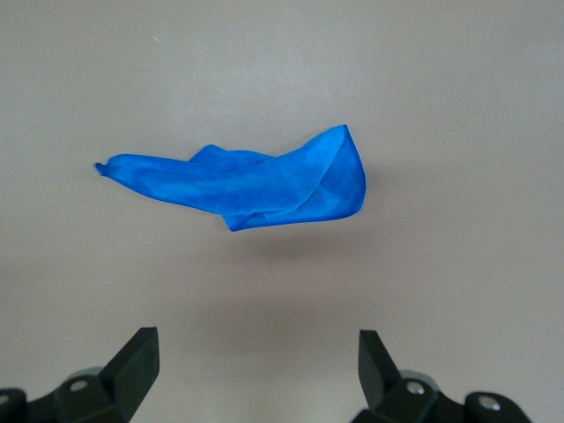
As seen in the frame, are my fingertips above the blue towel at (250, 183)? no
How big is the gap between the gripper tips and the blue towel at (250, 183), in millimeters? 284 millimetres
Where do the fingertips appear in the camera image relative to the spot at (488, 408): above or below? above
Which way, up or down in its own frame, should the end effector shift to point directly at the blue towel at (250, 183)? up
